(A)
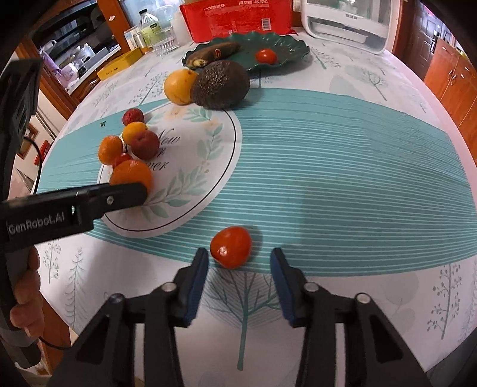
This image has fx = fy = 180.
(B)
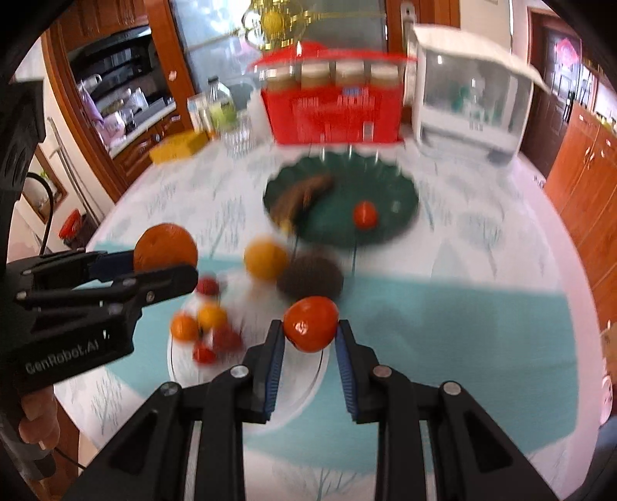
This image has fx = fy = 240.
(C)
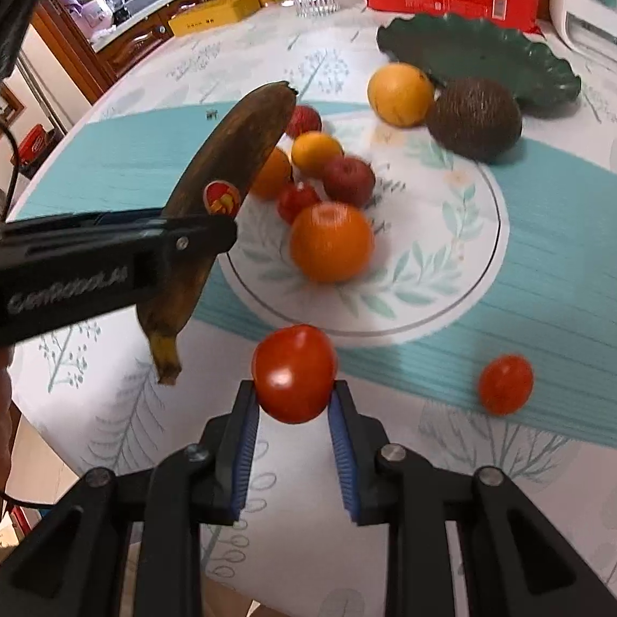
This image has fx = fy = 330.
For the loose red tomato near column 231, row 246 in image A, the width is 29 millimetres.
